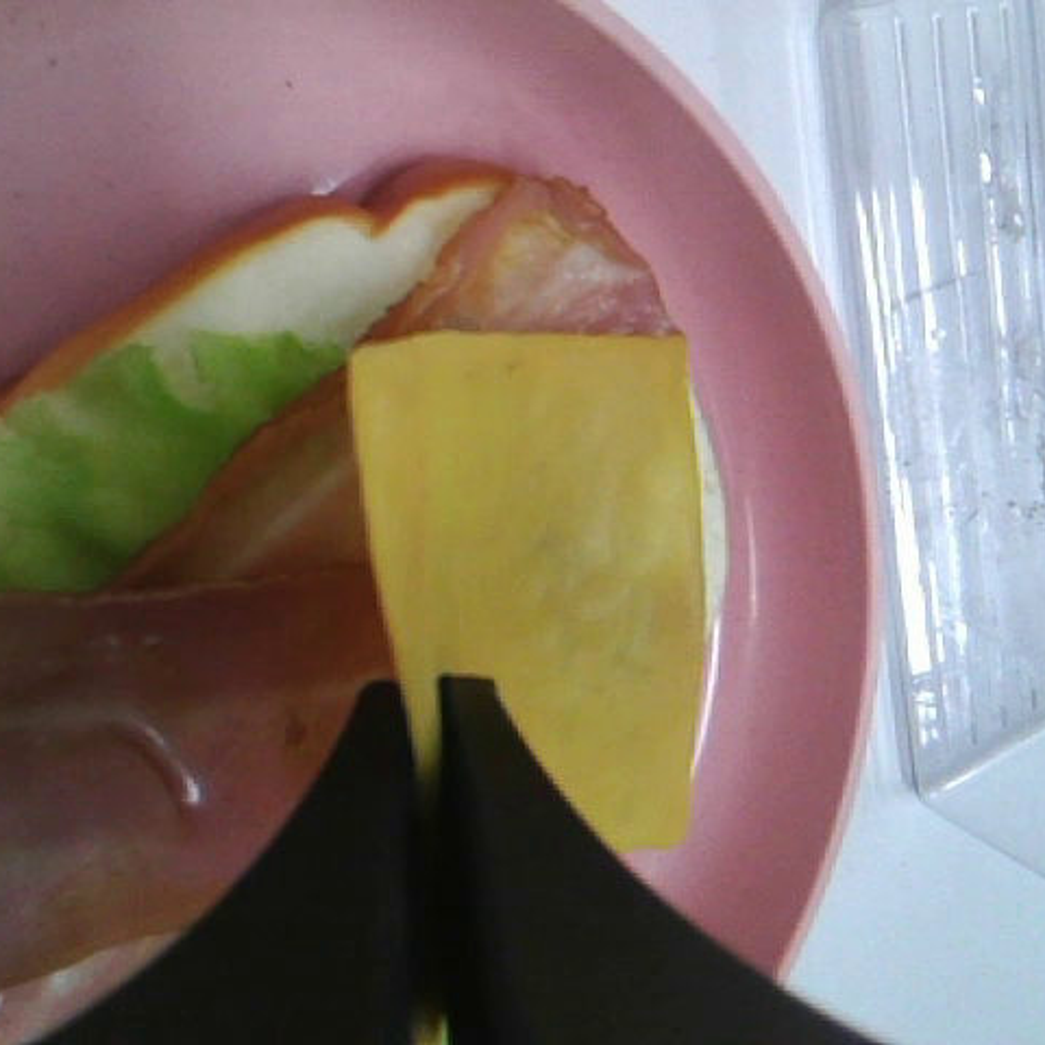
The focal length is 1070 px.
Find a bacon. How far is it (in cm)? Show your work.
Pixel: (11, 784)
Edges: (46, 596), (99, 947)
Span in the image = sqrt((99 - 46)^2 + (947 - 596)^2) = 355 px
Actual span: about 4.2 cm
Depth = focal length * actual span / span in the image = 1070 * 4.2 / 355 = 12.7 cm
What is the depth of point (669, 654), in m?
0.149
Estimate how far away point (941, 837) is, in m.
0.255
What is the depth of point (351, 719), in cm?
10.5
